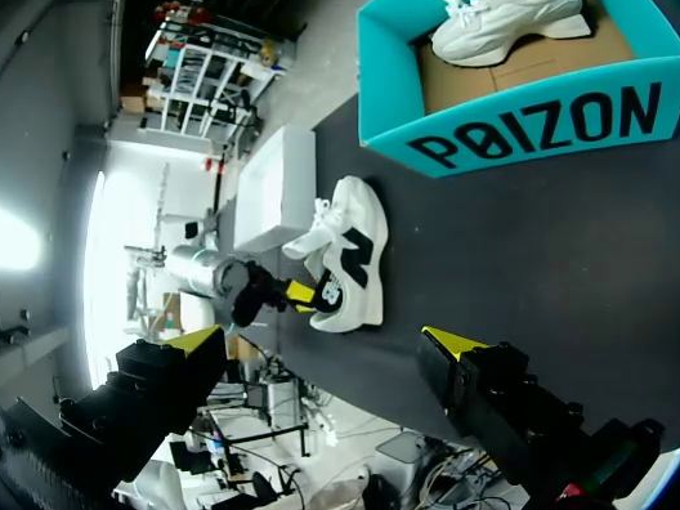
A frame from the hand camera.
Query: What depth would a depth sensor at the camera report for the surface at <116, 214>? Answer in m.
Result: Roughly 3.45 meters from the viewpoint.
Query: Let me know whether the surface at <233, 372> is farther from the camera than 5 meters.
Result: no
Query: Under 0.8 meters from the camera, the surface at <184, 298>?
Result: yes
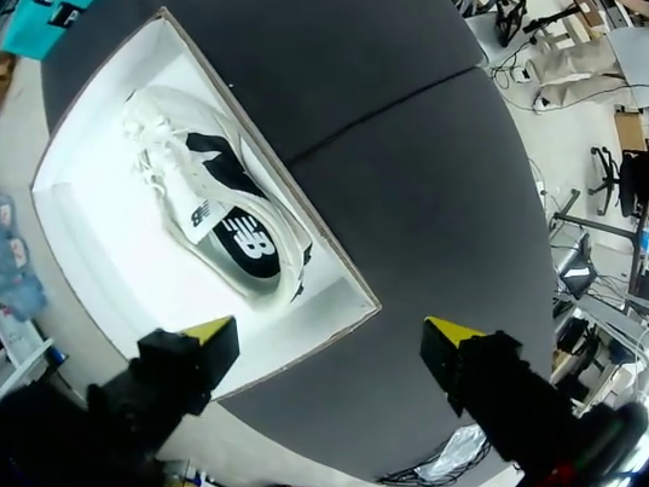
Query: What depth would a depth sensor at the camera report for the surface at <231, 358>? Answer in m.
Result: Roughly 0.10 meters from the viewpoint.
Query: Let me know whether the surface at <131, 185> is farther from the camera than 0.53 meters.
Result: no
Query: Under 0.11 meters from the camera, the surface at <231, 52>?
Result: no
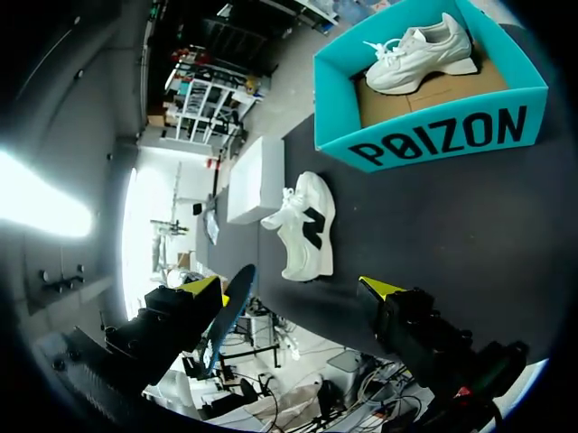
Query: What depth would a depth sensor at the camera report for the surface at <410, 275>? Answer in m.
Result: Roughly 0.30 meters from the viewpoint.
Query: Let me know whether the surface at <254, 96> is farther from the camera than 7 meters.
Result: no
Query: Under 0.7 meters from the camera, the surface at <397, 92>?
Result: yes
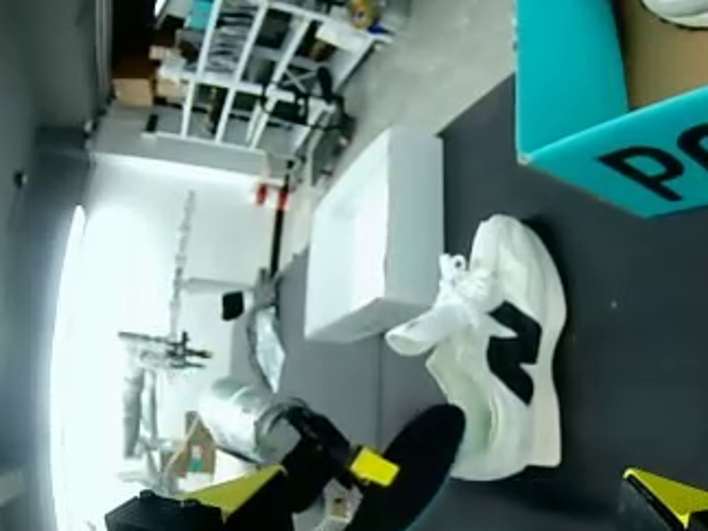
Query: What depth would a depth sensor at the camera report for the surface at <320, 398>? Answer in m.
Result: Roughly 1.15 meters from the viewpoint.
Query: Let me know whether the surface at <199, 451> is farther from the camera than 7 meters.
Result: no
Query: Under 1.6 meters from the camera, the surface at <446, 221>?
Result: yes
